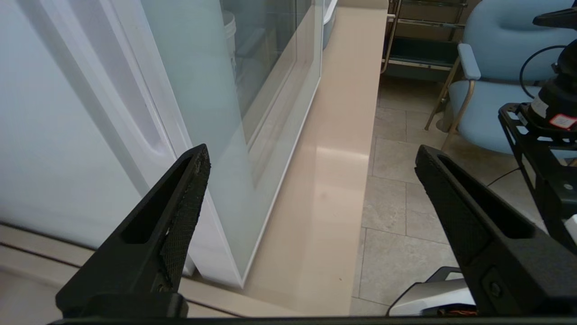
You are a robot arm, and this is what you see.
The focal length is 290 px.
Prompt: Point <136, 264> and point <96, 15>: which one is nearer to the camera?
Response: Point <136, 264>

Prompt: Measure the straight-line distance from point <175, 175> to point <304, 52>.
Response: Approximately 393 mm

Prompt: When you look at this photo, can you tell me which of the two, point <304, 52> or point <123, 256>, is positioned farther away from the camera that took it?
Response: Point <304, 52>

Prompt: From the camera's point of view, is point <175, 175> more than 60 mm away?
Response: Yes

Prompt: delta depth point <509, 34> vs point <122, 38>?
Response: Approximately 1267 mm

